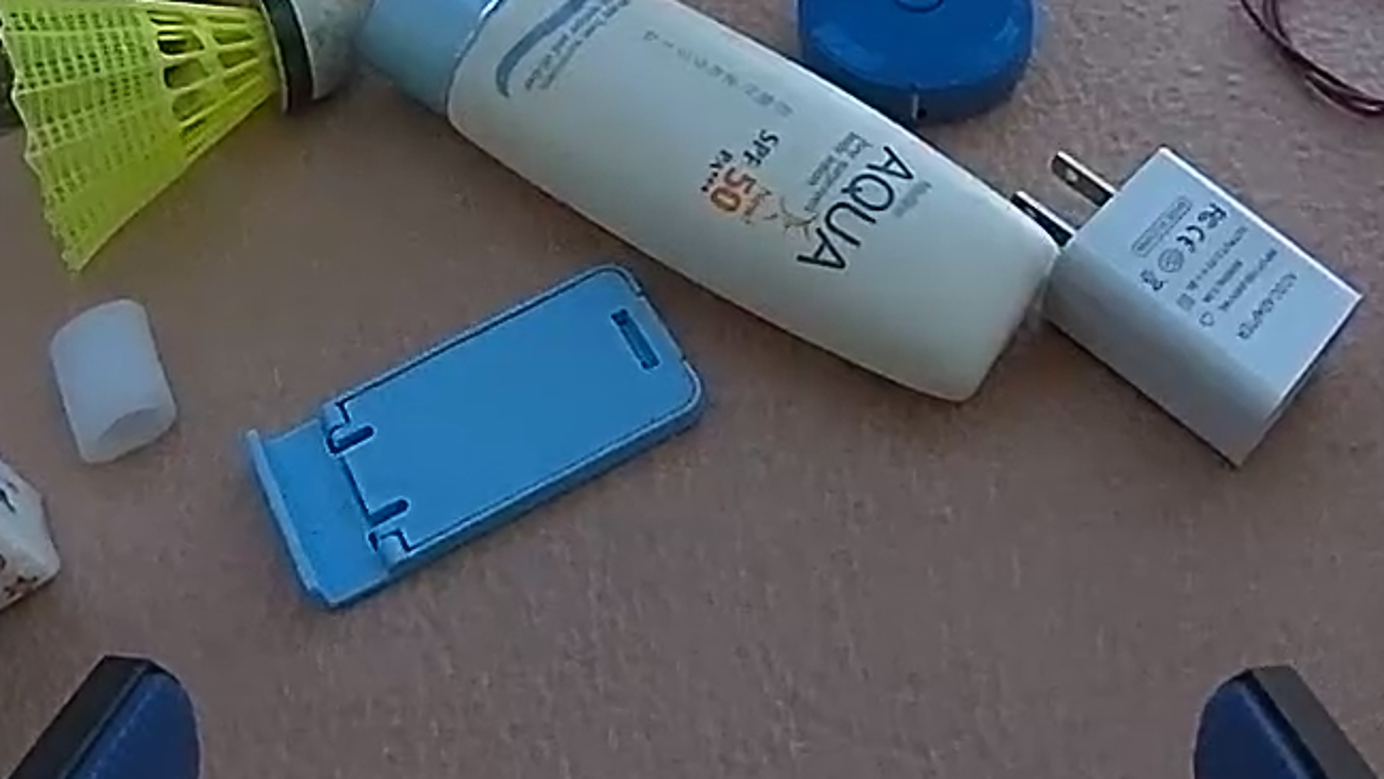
If this photo were printed as a transparency, would the blue tape measure appear on the right or left when viewed face-down?
=> left
When handing tools across in bottom-to-top image order, which of the small white cap near <107, 384> or the blue tape measure passes over last?
=> the blue tape measure
If the yellow shuttlecock and the sunscreen bottle near <729, 194> swapped places, which way would the sunscreen bottle near <729, 194> have to move across the image, left or right?
=> left
If a banner gradually covered the image from the bottom up, which of the white charger or the yellow shuttlecock would be hidden first?
=> the white charger
One statement says the small white cap near <107, 384> is right of the image centre; another says it is left. Which should be accepted, the first or the second?
=> the second
If I'm facing the camera, should I look to my left or right of the yellow shuttlecock to find the blue tape measure?
=> left
